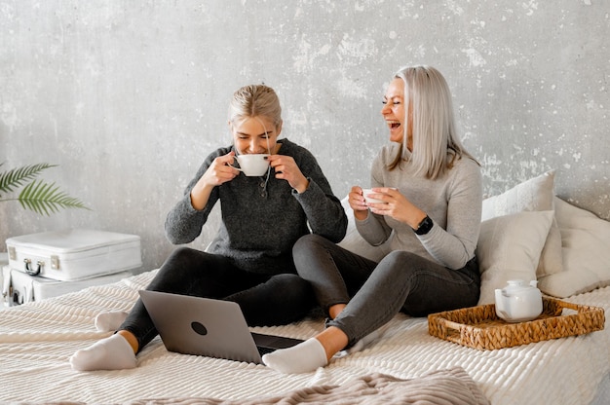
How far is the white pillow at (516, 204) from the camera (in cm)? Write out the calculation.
Opposite edges: (539, 174), (539, 278)
True size ≈ 32.8 cm
Size in the image = 278 - 174 = 104 px
Focal length ≈ 800 px
Depth = focal length · true size / size in the image = 800 · 32.8 / 104 = 252.3 cm
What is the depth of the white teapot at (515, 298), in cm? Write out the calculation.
Opposite edges: (494, 301), (542, 301)
True size ≈ 11.9 cm
Size in the image = 542 - 494 = 48 px
Depth = focal length · true size / size in the image = 800 · 11.9 / 48 = 198.3 cm
